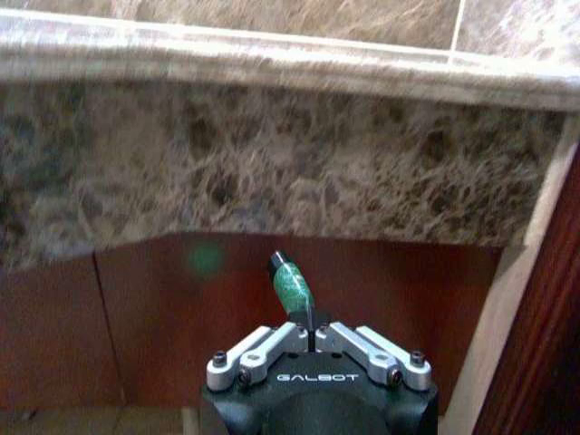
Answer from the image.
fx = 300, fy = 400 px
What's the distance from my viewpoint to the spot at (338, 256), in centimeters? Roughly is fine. 36 centimeters
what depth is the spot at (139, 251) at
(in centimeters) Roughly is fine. 35 centimeters
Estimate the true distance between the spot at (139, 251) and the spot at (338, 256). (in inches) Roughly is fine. 9 inches
